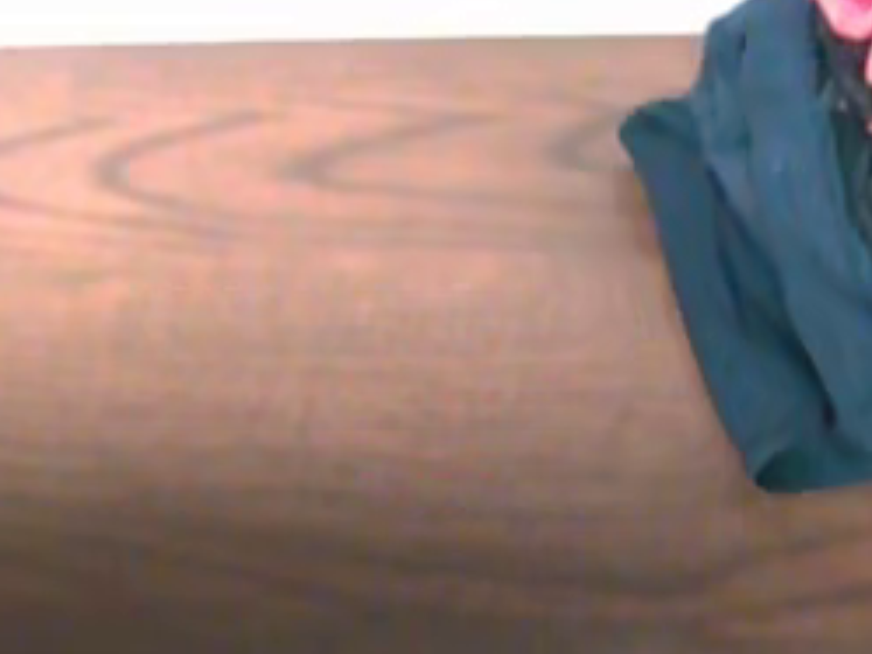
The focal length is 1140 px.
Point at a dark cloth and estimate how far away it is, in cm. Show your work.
Location: (730, 148)
Opposite edges: (707, 31), (820, 486)
Apparent span = sqrt((820 - 707)^2 + (486 - 31)^2) = 469 px
Physical span ≈ 20.7 cm
Distance from the camera = focal length * physical span / apparent span = 1140 * 20.7 / 469 = 50.3 cm
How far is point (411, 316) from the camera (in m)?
0.54
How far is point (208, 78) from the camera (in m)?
0.63
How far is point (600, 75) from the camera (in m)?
0.60
